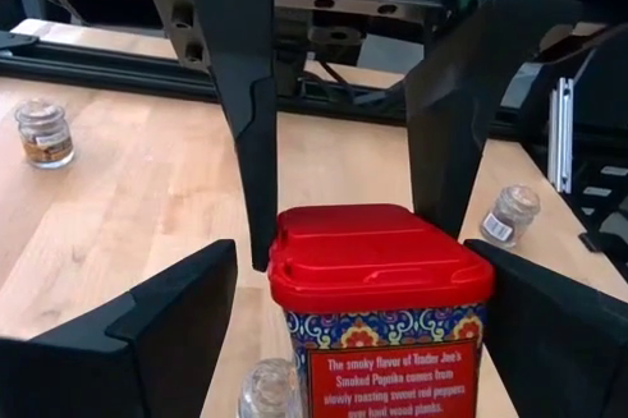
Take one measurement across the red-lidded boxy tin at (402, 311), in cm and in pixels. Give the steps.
Actual size ≈ 3.9 cm
Endpoints: (284, 311), (484, 311)
Size in the image = 484 - 284 = 200 px
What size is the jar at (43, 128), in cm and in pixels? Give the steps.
Actual size ≈ 6.4 cm
Endpoints: (36, 100), (53, 168)
Size in the image = sqrt((53 - 36)^2 + (168 - 100)^2) = 70 px
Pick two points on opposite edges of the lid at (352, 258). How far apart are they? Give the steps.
Actual size ≈ 4.3 cm
Endpoints: (271, 261), (475, 254)
Size in the image = sqrt((475 - 271)^2 + (261 - 254)^2) = 204 px
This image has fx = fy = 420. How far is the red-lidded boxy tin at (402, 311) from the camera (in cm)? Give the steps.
Depth = focal length * actual size / size in the image = 420 * 3.9 / 200 = 8.2 cm
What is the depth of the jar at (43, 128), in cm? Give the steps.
Depth = focal length * actual size / size in the image = 420 * 6.4 / 70 = 38.4 cm
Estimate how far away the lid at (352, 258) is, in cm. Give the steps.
Depth = focal length * actual size / size in the image = 420 * 4.3 / 204 = 8.9 cm
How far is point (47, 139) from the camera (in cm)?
37.9
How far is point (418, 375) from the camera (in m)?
0.080
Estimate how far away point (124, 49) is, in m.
0.598
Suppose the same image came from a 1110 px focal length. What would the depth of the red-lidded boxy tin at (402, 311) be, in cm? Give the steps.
Depth = focal length * actual size / size in the image = 1110 * 3.9 / 200 = 21.6 cm
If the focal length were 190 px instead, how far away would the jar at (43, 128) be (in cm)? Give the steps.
Depth = focal length * actual size / size in the image = 190 * 6.4 / 70 = 17.4 cm
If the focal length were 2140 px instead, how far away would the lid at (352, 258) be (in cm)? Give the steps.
Depth = focal length * actual size / size in the image = 2140 * 4.3 / 204 = 45.1 cm
